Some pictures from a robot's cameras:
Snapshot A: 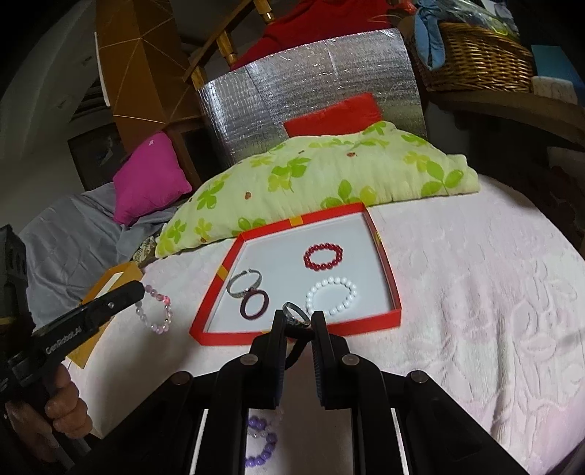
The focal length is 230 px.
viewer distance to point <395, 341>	0.204 m
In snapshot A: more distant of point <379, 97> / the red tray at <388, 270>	point <379, 97>
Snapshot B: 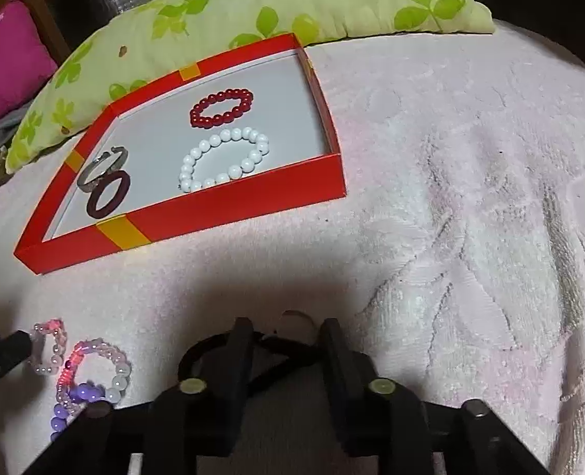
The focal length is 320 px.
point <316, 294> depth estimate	0.140 m
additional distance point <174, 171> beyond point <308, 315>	0.095 m
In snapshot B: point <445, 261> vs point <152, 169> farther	point <152, 169>
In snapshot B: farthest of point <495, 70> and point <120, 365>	point <495, 70>
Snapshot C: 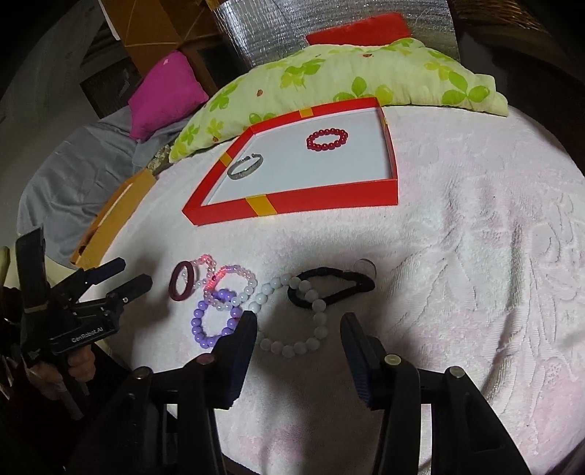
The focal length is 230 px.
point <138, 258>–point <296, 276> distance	0.306 m
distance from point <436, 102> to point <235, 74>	1.006 m
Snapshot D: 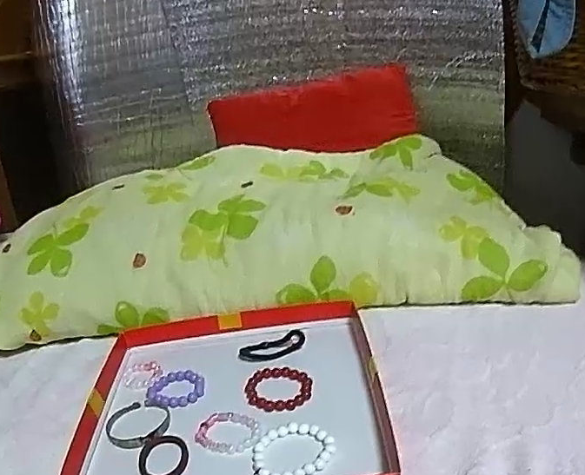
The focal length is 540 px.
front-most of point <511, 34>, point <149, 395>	point <149, 395>
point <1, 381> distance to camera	0.570 m
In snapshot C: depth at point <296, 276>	0.182 m
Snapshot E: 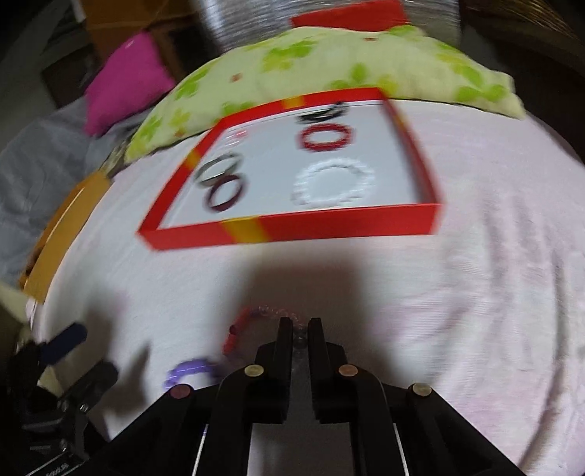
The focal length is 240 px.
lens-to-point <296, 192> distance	0.207 m
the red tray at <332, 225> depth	0.158 m
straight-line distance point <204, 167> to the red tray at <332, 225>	0.217 m
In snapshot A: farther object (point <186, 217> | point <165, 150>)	point <165, 150>
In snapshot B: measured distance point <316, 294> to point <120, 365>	0.107 m
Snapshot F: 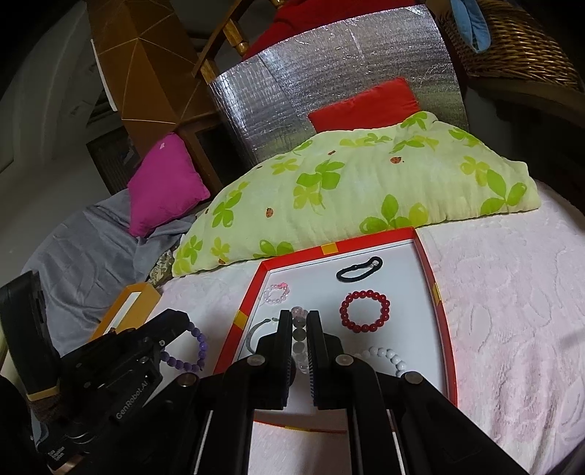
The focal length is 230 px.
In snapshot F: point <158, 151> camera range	0.712 m
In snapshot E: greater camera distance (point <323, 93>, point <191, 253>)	point <323, 93>
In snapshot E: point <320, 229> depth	0.163 m
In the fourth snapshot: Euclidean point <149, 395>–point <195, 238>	0.220 m
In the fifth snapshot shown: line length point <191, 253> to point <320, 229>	0.121 m
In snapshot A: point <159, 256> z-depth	0.606 m
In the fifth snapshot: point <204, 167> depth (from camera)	0.296 m
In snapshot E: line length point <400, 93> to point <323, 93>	0.129 m
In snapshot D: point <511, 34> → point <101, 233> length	0.865 m
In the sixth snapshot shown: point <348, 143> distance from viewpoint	0.495 m
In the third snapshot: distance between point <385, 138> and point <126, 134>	1.007 m
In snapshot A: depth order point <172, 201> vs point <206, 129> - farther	point <206, 129>
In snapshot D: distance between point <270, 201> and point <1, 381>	0.405 m
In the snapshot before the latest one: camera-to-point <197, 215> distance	0.232 m
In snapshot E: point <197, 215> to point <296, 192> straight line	0.105 m
